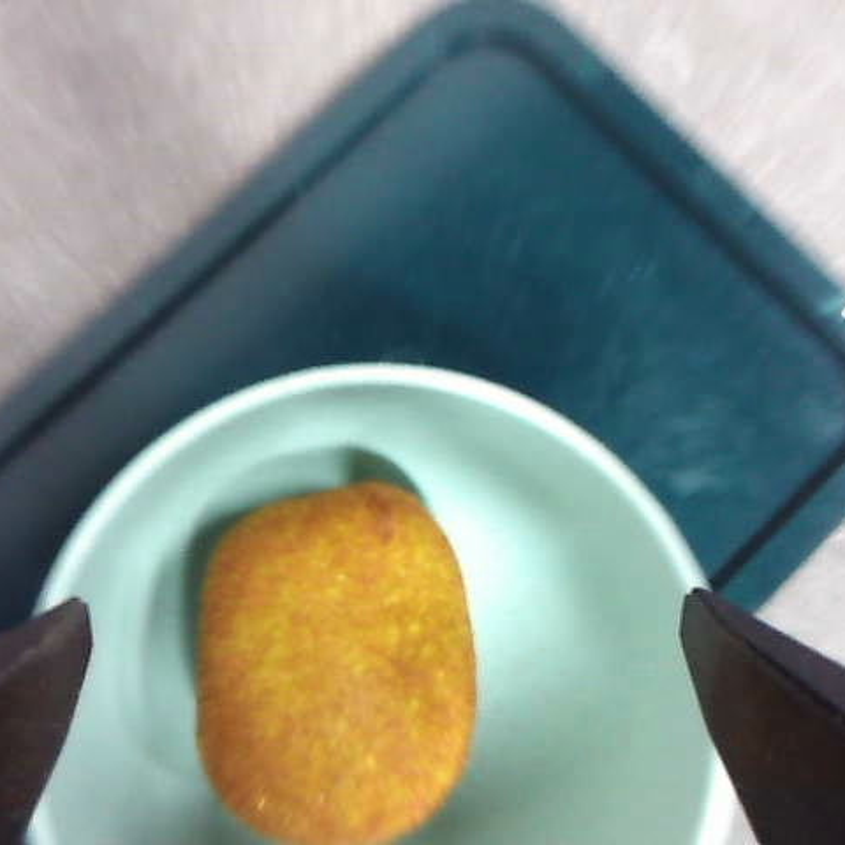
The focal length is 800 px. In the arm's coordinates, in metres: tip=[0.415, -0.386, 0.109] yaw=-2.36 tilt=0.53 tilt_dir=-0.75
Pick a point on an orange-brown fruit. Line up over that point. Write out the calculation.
Orange-brown fruit: at (337, 661)
Going straight down, the gripper lands at: (399, 605)
Gap right in the image: about -0.012 m
Gap up in the image: about -0.009 m
Image right, in the arm's axes = (cos(yaw), sin(yaw)) = (cos(-2.36), sin(-2.36)) = (-0.710, -0.704)
Image up, in the arm's axes = (-sin(yaw), cos(yaw)) = (0.704, -0.710)
Move = gap right * image right + gap up * image up = -0.012 * (-0.710, -0.704) + (-0.009) * (0.704, -0.710) = (0.002, 0.015) m
New position = tip + move = (0.415, -0.386) + (0.002, 0.015) = (0.417, -0.371) m
Distance to move = sqrt(0.002^2 + 0.015^2) = 0.015 m
Already lined up (within 0.02 m)? 0.015 < 0.02, so yes
